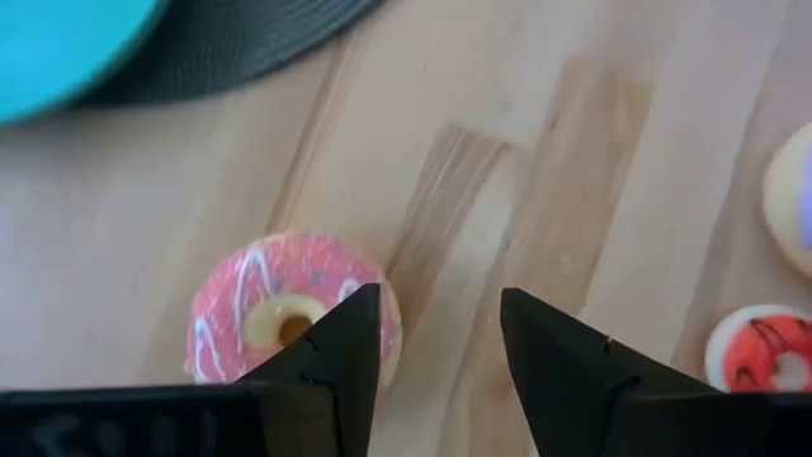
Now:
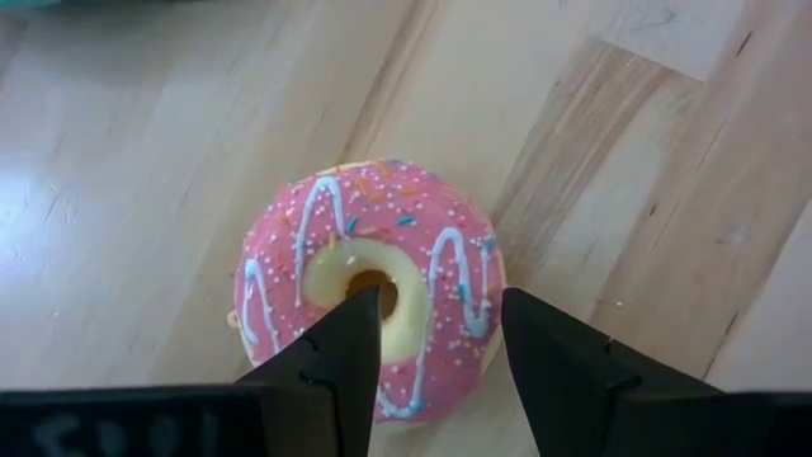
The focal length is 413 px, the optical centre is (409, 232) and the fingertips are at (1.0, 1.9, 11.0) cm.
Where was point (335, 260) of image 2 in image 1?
[266, 313]
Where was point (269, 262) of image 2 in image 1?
[214, 319]
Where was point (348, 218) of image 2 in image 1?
[273, 280]
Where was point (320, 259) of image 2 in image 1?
[254, 313]
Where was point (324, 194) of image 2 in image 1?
[253, 264]
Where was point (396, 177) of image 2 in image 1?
[307, 245]
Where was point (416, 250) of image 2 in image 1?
[327, 299]
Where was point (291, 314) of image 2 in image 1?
[235, 358]
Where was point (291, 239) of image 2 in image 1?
[230, 300]
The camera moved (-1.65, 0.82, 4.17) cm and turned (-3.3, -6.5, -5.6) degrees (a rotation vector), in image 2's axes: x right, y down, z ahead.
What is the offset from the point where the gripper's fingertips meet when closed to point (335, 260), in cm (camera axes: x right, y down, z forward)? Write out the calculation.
Match in image 1: (266, 313)
Lens distortion: small
Without the rotation = (266, 313) rotated by (3.3, 6.5, 5.6) degrees = (312, 275)
Shift in x = 312 − 335 = -23 px
Pixels from centre = 312 − 409 = -97 px
Depth = (focal length × move right − pixels from centre × move ahead) / shift = (413 × (-1.65) − (-97) × 4.17) / (-23) = (-681.45 − (-404.49)) / (-23) = -276.96 / (-23) = 12.0 cm
Right of the camera = (x − centre x) × depth / focal length = (335 − 409) × 12.0 / 413 = -2.2 cm
Down from the camera = (y − centre y) × depth / focal length = (260 − 232) × 12.0 / 413 = 0.8 cm
From the fingertips = (right, down, depth) − fingertips = (-2.2, 0.8, 12.0) − (1.0, 1.9, 11.0) = (-3.2, -1.1, 1.0) cm
Is that point where the fingertips would close? maybe
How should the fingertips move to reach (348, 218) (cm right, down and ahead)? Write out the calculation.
Match in image 1: (273, 280)
Lens distortion: small
Without the rotation = (273, 280) rotated by (3.3, 6.5, 5.6) degrees = (321, 244)
Shift in x = 321 − 348 = -27 px
Pixels from centre = 321 − 409 = -88 px
Depth = (focal length × move right − pixels from centre × move ahead) / shift = (413 × (-1.65) − (-88) × 4.17) / (-27) = (-681.45 − (-366.96)) / (-27) = -314.49 / (-27) = 11.6 cm
Right of the camera = (x − centre x) × depth / focal length = (348 − 409) × 11.6 / 413 = -1.7 cm
Down from the camera = (y − centre y) × depth / focal length = (218 − 232) × 11.6 / 413 = -0.4 cm
From the fingertips = (right, down, depth) − fingertips = (-1.7, -0.4, 11.6) − (1.0, 1.9, 11.0) = (-2.7, -2.3, 0.6) cm
Is that point where the fingertips would close? no
